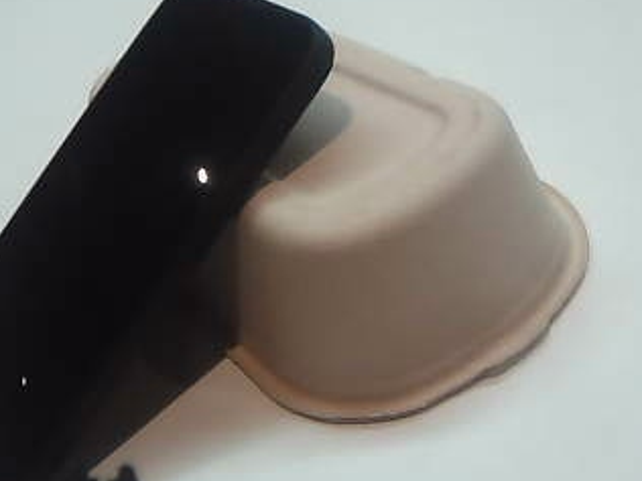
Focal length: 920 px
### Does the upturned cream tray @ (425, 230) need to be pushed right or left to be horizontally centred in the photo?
left

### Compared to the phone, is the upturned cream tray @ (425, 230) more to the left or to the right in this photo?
right

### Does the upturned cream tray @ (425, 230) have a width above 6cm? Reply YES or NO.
YES

